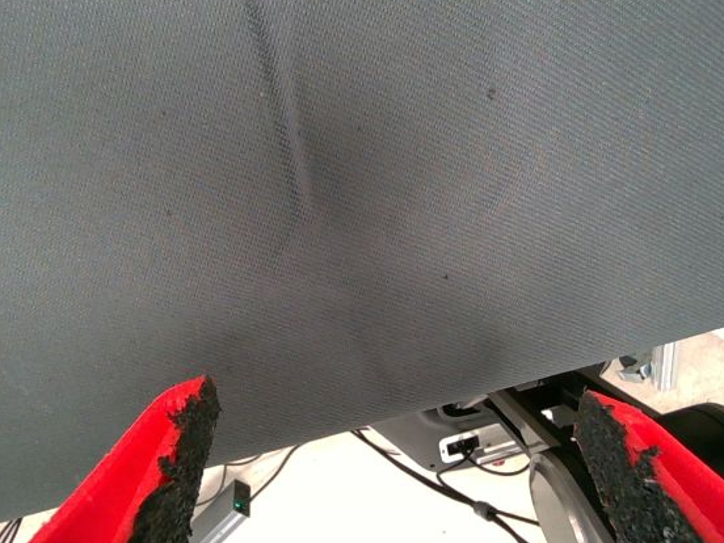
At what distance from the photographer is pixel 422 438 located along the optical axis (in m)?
0.87

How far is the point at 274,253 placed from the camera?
121mm

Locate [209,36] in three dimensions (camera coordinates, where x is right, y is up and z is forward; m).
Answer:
(-0.030, 0.047, 0.101)

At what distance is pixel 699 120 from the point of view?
5.00 inches

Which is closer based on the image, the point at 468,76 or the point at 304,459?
the point at 468,76

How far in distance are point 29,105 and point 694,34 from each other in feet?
0.48

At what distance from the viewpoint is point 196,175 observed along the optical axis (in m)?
0.11

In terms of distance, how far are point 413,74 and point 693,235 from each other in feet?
0.30

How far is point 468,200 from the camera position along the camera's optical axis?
12.4cm

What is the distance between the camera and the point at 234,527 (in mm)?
1155

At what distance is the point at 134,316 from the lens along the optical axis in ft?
0.40

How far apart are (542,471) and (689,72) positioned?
414mm

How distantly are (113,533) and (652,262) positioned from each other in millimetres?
141

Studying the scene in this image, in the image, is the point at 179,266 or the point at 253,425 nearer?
the point at 179,266

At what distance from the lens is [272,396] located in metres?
0.14

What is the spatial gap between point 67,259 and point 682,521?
4.85 inches

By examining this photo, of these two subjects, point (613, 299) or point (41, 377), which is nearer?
point (41, 377)

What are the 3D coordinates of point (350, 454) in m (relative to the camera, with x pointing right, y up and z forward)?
(-0.027, -0.431, 1.192)

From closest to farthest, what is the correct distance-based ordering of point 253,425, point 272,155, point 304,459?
1. point 272,155
2. point 253,425
3. point 304,459

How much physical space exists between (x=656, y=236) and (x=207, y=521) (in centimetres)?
126.4

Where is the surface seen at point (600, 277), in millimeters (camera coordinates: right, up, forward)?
(65, -2, 140)

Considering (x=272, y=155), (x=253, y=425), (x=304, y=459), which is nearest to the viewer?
(x=272, y=155)

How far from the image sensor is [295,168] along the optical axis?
114mm
